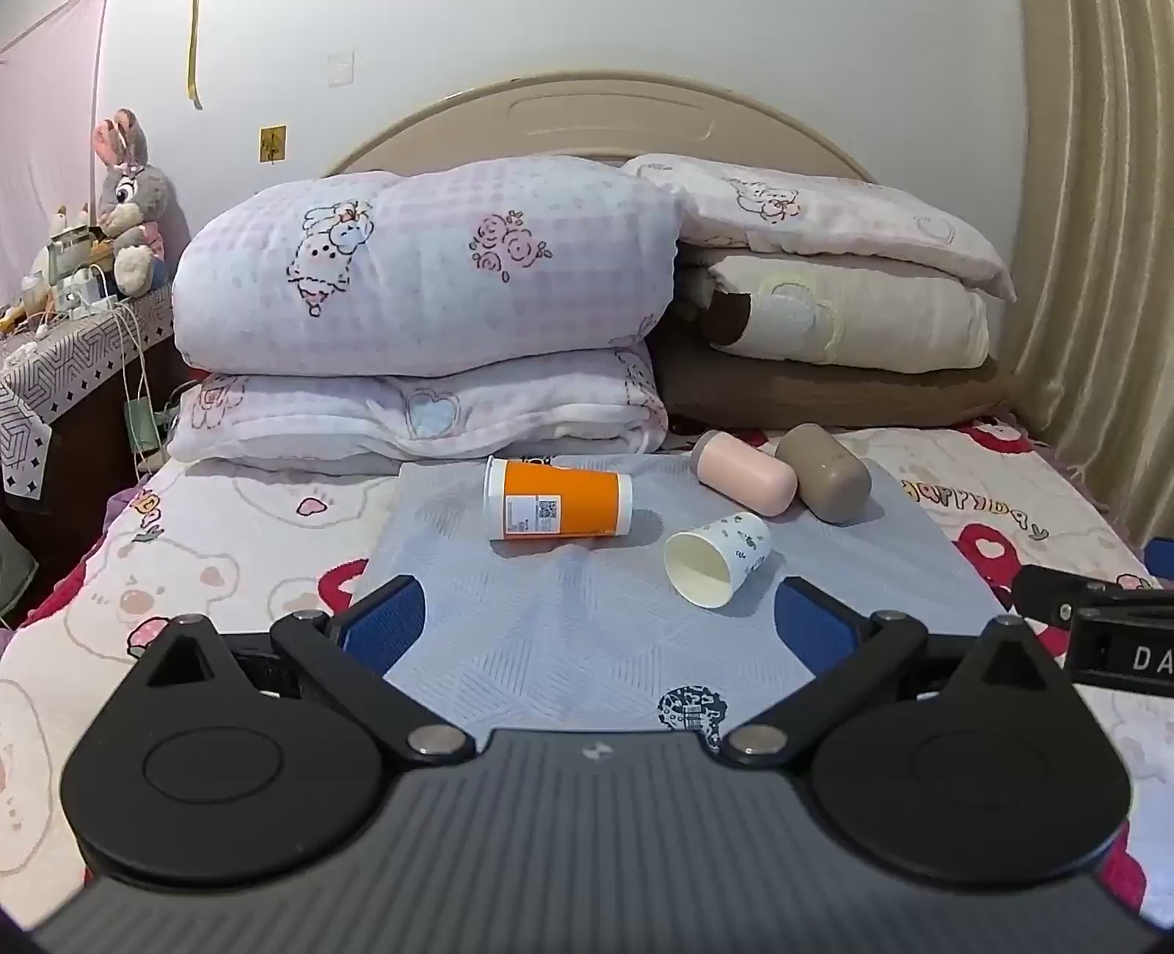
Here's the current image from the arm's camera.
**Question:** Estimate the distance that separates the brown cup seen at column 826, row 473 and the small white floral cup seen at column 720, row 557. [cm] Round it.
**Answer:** 18 centimeters

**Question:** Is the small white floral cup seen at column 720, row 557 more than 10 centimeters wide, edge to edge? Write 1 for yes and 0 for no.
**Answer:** 0

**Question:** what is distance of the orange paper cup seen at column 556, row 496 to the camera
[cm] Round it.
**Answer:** 48 centimeters

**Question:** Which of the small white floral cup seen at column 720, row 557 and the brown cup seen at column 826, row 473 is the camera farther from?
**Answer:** the brown cup

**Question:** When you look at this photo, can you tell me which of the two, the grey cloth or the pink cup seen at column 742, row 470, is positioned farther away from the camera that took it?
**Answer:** the pink cup

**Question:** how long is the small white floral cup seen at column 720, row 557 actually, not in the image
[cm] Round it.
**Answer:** 9 centimeters

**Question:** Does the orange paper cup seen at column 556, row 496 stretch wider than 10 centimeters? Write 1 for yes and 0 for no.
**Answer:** 0

